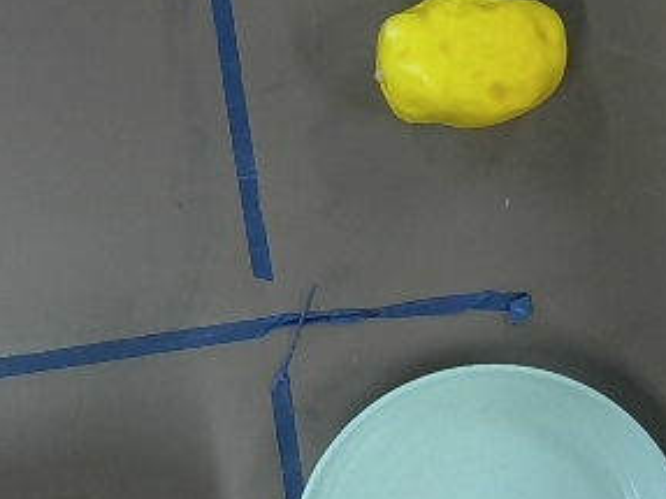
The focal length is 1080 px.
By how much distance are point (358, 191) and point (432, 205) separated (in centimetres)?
3.9

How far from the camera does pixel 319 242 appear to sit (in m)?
0.55

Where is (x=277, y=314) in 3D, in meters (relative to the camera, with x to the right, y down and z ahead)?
(-0.029, 0.033, 0.552)

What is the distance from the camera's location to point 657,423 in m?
0.56

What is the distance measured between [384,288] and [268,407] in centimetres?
8.5

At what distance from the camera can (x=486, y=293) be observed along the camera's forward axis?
555 mm

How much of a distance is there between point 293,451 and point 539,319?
143mm

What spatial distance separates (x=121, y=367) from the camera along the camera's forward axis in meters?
0.55

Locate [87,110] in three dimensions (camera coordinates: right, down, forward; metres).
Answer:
(-0.125, -0.071, 0.542)

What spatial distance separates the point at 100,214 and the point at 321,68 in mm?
135

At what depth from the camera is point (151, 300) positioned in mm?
549

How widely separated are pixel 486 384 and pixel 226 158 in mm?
173

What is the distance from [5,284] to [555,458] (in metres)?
0.29

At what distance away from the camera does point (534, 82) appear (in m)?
0.51

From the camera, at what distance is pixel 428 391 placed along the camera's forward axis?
0.54 metres

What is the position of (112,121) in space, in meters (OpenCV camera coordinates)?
(-0.112, -0.065, 0.543)

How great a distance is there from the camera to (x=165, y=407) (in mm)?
552

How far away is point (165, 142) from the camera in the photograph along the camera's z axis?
545 mm
